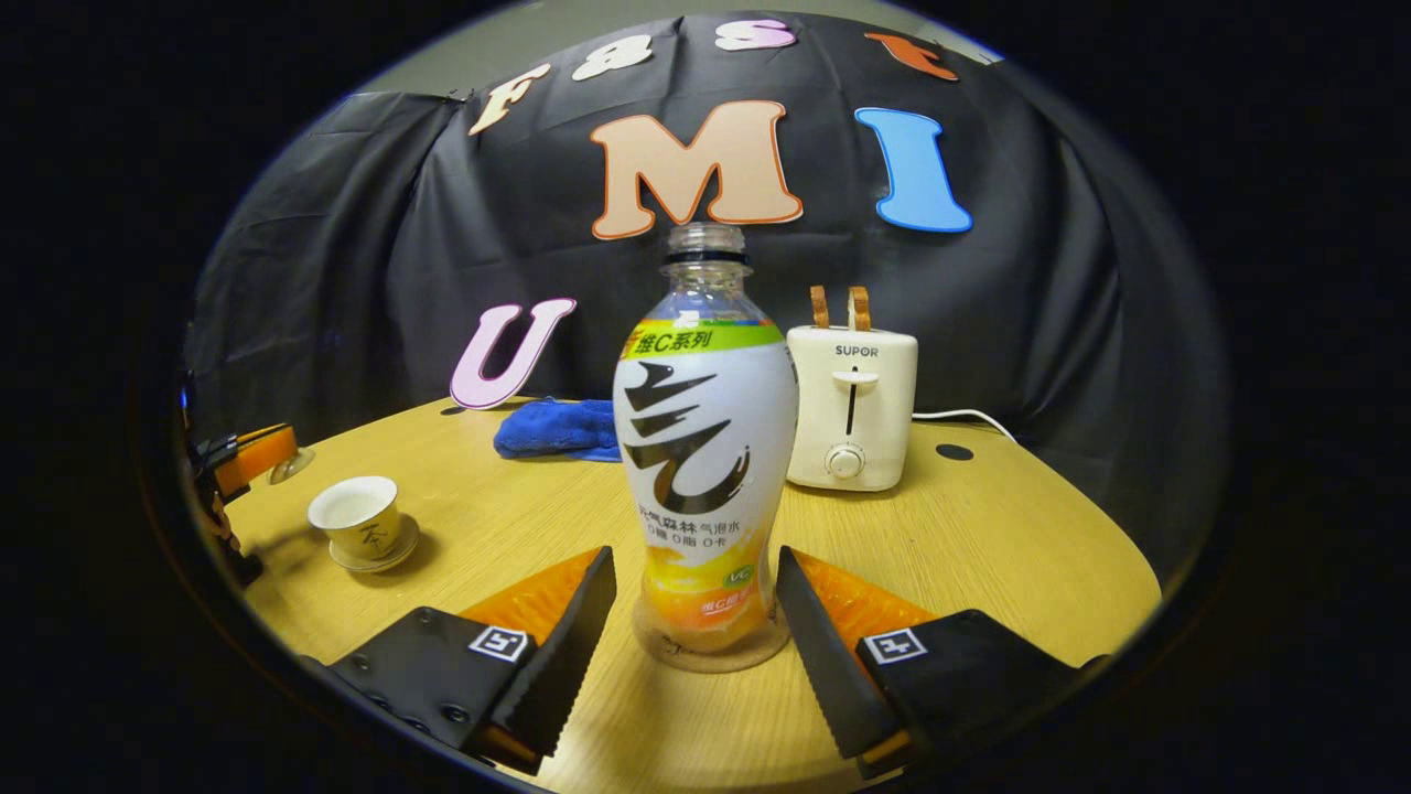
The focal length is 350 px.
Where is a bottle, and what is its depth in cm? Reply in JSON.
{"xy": [702, 382], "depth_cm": 9.4}
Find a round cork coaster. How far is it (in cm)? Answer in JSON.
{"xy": [766, 641], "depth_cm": 14.6}
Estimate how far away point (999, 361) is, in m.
0.438
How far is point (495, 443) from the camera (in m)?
0.394
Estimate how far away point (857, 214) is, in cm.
44.3
